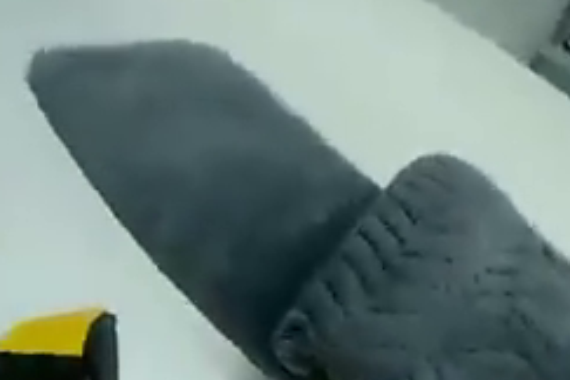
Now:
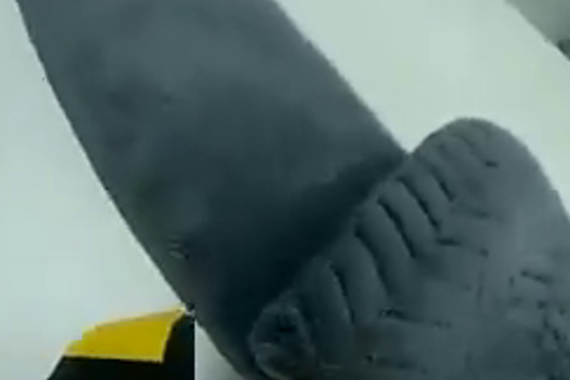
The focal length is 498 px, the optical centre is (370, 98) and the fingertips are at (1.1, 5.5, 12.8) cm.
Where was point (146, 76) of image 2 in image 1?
[162, 162]
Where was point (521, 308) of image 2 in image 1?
[489, 298]
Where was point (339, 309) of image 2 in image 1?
[334, 311]
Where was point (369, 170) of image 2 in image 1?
[353, 208]
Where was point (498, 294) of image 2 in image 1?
[465, 289]
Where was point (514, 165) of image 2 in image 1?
[472, 187]
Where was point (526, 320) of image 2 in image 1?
[494, 307]
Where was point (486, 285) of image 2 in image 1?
[453, 283]
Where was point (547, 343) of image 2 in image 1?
[516, 325]
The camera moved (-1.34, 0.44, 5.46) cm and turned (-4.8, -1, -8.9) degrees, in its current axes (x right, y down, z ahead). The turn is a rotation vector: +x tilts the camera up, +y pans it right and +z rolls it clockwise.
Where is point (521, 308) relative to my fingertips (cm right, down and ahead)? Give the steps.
Match in image 1: (489, 298)
Lens distortion: too large to triangulate
Depth by eye ≈ 17.9 cm
Right of the camera ≈ 6.0 cm
Down from the camera ≈ 8.3 cm
From the fingertips = (right, down, depth) - fingertips = (6.0, 8.3, 17.9) - (1.1, 5.5, 12.8) = (4.9, 2.8, 5.1) cm
Between the fingers? no
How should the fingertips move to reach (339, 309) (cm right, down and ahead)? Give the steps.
Match in image 1: (334, 311)
Lens distortion: too large to triangulate
Depth by eye ≈ 13.4 cm
Right of the camera ≈ -0.9 cm
Down from the camera ≈ 6.1 cm
From the fingertips = (right, down, depth) - fingertips = (-0.9, 6.1, 13.4) - (1.1, 5.5, 12.8) = (-2.0, 0.6, 0.6) cm
Between the fingers? maybe
